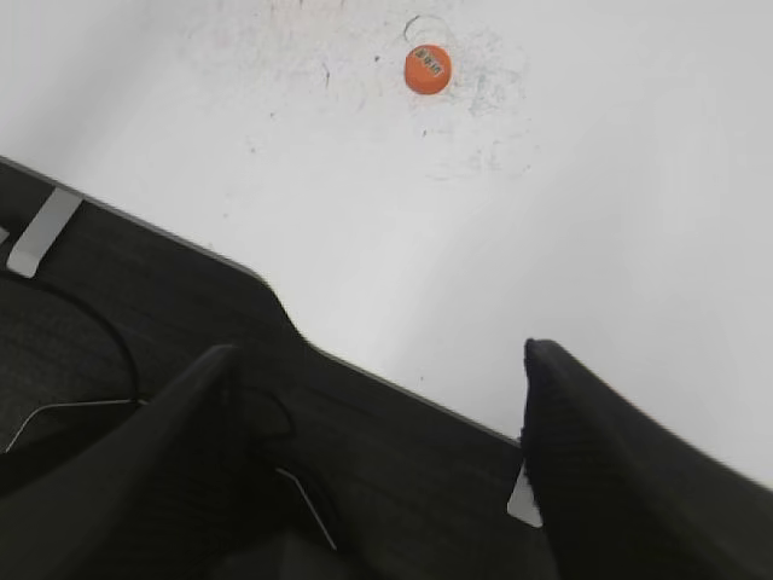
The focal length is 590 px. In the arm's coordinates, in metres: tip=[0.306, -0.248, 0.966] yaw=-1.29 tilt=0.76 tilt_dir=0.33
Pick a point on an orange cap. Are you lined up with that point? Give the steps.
Orange cap: at (428, 63)
Going straight down, the gripper lands at: (399, 463)
Offset right in the image ~ 0.024 m
Offset up in the image ~ 0.224 m
Image right, in the arm's axes = (cos(yaw), sin(yaw)) = (cos(-1.29), sin(-1.29)) = (0.277, -0.961)
Image up, in the arm's axes = (-sin(yaw), cos(yaw)) = (0.961, 0.277)
Move = offset right * image right + offset up * image up = 0.024 * (0.277, -0.961) + 0.224 * (0.961, 0.277) = (0.222, 0.039) m
Goal = tip + move = (0.306, -0.248) + (0.222, 0.039) = (0.528, -0.209) m
Distance to move = sqrt(0.222**2 + 0.039**2) = 0.225 m
Lined up (within 0.02 m)? 0.225 >= 0.02, so no
